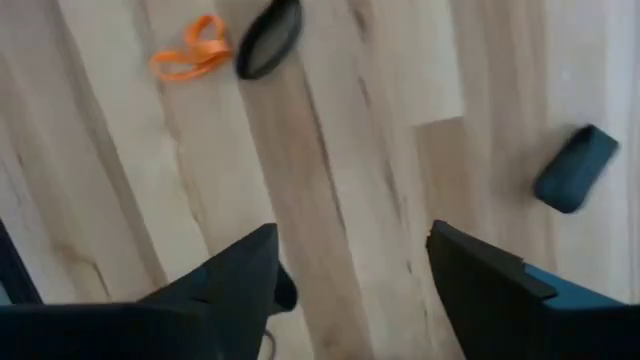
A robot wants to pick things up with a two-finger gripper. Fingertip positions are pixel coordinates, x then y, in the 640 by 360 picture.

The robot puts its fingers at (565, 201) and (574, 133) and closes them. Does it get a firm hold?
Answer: No

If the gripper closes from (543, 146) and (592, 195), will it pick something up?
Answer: Yes

